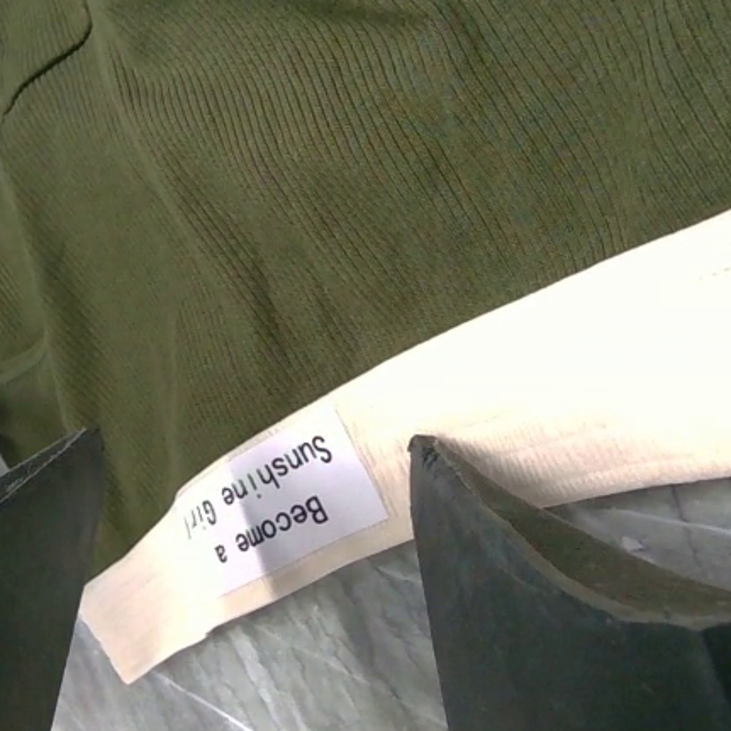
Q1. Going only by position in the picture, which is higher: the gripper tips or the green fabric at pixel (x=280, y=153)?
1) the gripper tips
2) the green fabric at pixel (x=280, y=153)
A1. 2

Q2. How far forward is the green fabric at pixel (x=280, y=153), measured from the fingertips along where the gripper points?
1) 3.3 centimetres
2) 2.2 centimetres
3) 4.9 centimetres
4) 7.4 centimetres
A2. 3

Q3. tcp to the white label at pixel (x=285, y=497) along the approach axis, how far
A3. 1.0 centimetres.

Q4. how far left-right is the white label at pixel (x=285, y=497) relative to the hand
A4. 0.7 centimetres right.

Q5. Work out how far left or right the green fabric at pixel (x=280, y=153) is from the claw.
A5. 0.5 centimetres right.

